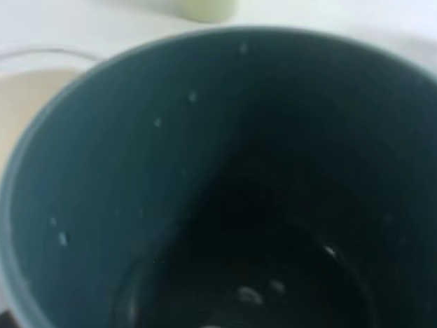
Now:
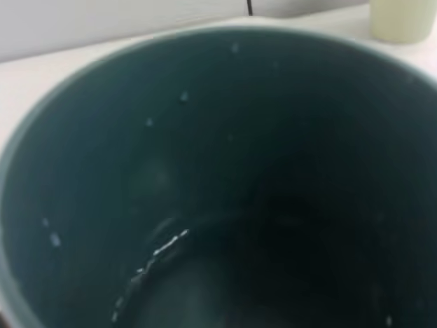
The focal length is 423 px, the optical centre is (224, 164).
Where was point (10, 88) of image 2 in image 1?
out of view
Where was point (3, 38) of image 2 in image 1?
out of view
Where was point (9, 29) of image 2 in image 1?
out of view
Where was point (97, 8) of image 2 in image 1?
out of view
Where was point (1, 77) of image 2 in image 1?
out of view
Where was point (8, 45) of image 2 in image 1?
out of view
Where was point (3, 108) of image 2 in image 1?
out of view
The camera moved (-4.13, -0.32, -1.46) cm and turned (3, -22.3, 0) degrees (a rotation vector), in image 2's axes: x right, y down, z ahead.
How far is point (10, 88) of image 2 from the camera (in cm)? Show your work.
In image 1: out of view, so can't triangulate
Depth ≈ 37.8 cm
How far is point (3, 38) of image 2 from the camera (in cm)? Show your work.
In image 1: out of view, so can't triangulate
Depth ≈ 44.5 cm
